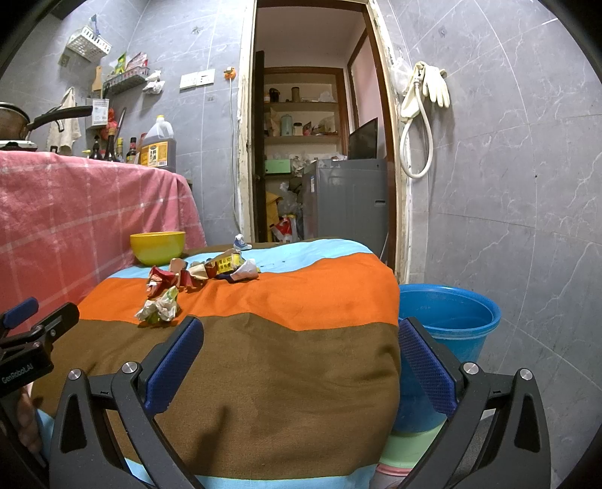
> Find the depth of point (219, 61). Answer in inches.
30.1 in
> Which has the larger depth value, point (403, 384) or point (252, 64)?
point (252, 64)
> Checking: how far is point (473, 339) from my camera right now (inches)?
10.2 in
> If you measured straight from point (442, 358) to point (252, 64) with a ruler, what would you get (inches)?
49.9 in
> What distance is point (442, 358) from the camera at (inches)?
2.8 in
> Which is closer to where the photo was taken from, point (192, 260) or point (296, 325)?
point (296, 325)
> distance from point (219, 61) to point (473, 339) (inches)?
51.3 in
> Q: distance between point (296, 325) and point (192, 260) (inches)?
12.4 in
